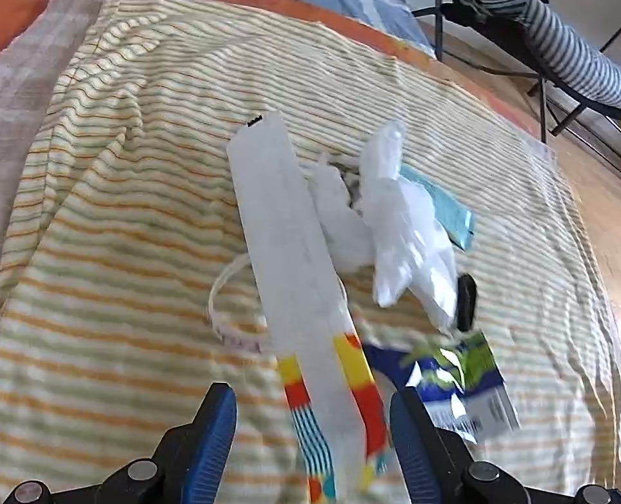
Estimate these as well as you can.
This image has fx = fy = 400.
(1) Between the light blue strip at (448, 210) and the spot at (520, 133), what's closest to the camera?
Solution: The light blue strip at (448, 210) is nearer.
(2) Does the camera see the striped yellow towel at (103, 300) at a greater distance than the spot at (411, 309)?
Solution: nope
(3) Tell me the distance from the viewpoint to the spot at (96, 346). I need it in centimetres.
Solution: It's 15.4 centimetres away.
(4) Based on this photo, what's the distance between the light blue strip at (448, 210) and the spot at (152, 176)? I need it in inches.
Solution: About 8.2 inches, straight-line.
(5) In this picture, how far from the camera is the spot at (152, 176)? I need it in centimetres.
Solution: It's 20.9 centimetres away.
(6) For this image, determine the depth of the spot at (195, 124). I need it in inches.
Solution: Looks like 9.5 inches.
